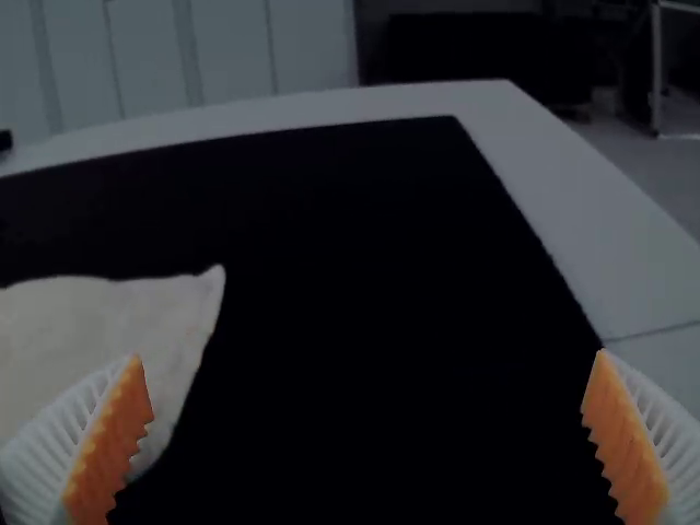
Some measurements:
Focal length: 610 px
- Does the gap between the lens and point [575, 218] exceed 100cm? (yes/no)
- No.
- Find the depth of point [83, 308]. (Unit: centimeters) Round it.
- Approximately 46cm.
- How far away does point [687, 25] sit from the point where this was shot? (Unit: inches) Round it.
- Approximately 102in.
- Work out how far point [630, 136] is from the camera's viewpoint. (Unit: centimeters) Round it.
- Approximately 297cm.
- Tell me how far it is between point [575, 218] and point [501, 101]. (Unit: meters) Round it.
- Approximately 0.45m.
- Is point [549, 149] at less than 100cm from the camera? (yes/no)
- Yes.
